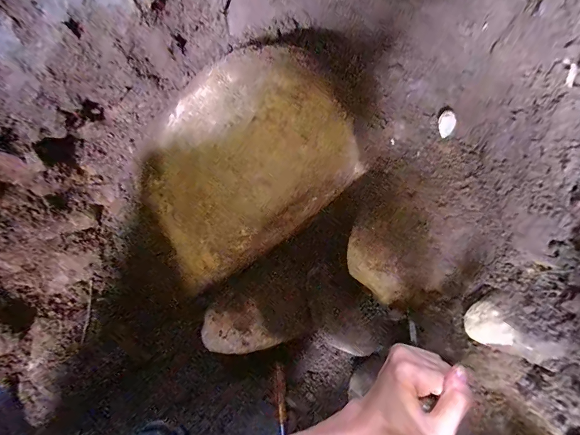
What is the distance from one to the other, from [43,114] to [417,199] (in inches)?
18.04

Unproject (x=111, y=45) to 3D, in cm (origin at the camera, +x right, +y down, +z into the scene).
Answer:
(-20.3, -19.6, 37.1)

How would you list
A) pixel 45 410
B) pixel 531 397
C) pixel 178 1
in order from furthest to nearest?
pixel 45 410 → pixel 178 1 → pixel 531 397

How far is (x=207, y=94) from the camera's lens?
36.9 centimetres

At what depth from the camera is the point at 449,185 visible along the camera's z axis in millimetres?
390

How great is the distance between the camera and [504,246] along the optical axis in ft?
1.174

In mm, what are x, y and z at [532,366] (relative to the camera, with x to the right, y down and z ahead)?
(257, 159, 347)

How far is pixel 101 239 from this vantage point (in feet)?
1.637

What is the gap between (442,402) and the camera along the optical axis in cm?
28.6

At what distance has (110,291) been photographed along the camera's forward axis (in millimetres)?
500

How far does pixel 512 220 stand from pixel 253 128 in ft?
0.967

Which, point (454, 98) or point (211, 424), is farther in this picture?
point (211, 424)

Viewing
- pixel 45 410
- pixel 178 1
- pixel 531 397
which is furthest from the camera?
pixel 45 410

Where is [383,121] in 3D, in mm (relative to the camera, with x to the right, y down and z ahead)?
(118, -120, 410)

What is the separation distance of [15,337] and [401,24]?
2.080ft

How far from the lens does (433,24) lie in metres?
0.370

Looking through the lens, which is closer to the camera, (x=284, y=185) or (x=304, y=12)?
(x=284, y=185)

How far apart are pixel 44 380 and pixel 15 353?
5.5 cm

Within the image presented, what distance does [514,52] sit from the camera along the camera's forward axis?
30.9 cm

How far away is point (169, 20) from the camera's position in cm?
37.9

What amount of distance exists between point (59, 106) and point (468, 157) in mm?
502

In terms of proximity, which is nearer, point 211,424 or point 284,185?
point 284,185

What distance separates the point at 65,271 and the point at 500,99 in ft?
1.975
